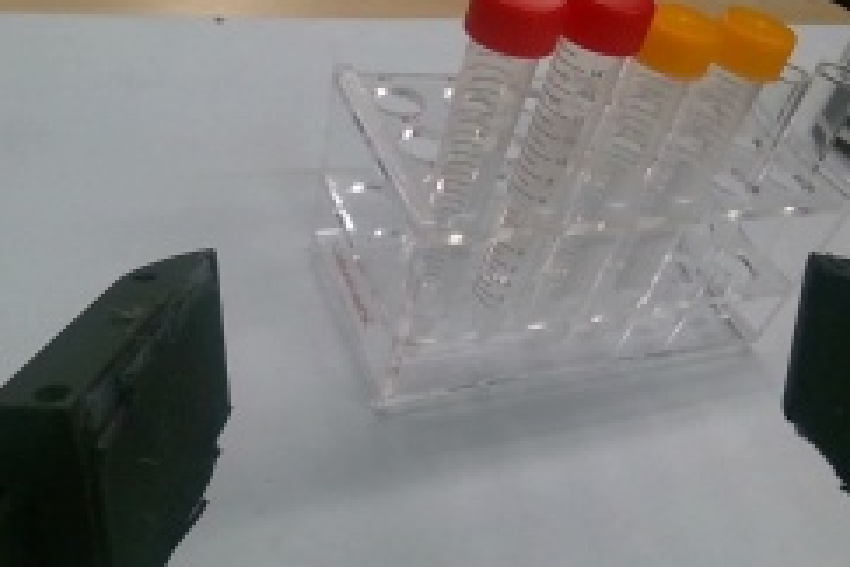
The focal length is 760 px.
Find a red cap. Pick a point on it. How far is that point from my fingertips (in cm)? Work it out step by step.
Where the fingertips would meet: pixel (497, 301), depth ≈ 11.2 cm
Red cap: pixel (515, 12), depth ≈ 15.7 cm
Ahead = object depth − fingertip depth = 15.7 − 11.2 = 4.5 cm
Right of the fingertips ≈ 0.8 cm
Down from the fingertips ≈ -5.9 cm
Total distance = √(ahead² + right² + down²) = √(4.5² + 0.8² + (-5.9)²) = 7.5 cm
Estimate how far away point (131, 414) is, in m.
0.07
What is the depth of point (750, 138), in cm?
23.3
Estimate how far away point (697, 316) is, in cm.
26.6
